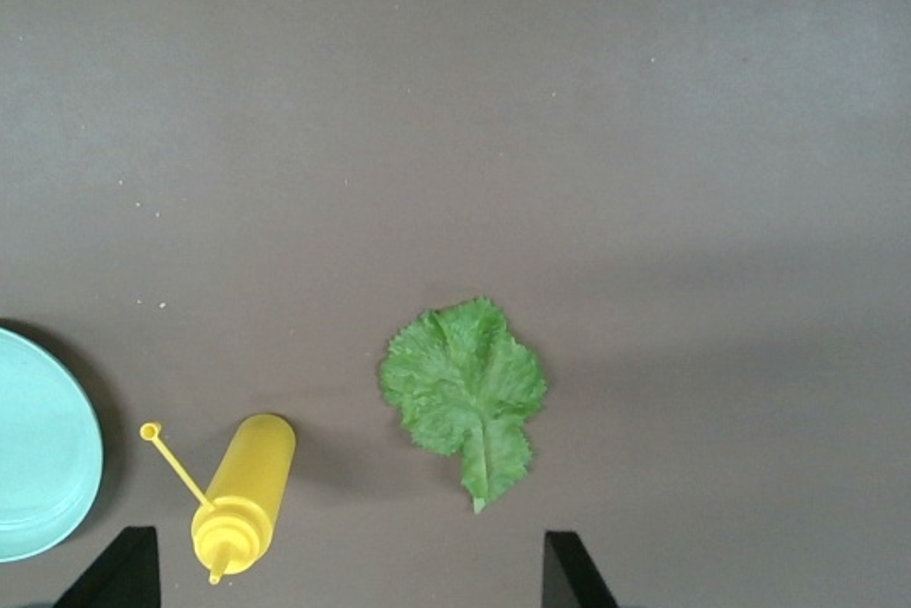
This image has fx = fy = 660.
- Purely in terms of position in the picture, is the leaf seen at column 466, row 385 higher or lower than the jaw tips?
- Higher.
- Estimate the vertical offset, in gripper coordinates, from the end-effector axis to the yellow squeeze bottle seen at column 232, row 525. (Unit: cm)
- Down: 8.8 centimeters.
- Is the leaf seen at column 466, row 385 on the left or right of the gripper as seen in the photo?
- Right.
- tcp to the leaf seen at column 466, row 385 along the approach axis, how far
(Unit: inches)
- 13.1 inches.
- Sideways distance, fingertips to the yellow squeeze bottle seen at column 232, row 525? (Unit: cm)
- Left: 8.3 centimeters.
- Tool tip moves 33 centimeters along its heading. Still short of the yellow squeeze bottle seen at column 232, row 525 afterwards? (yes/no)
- No.
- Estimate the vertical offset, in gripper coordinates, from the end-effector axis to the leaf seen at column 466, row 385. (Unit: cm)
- Down: 3.8 centimeters.
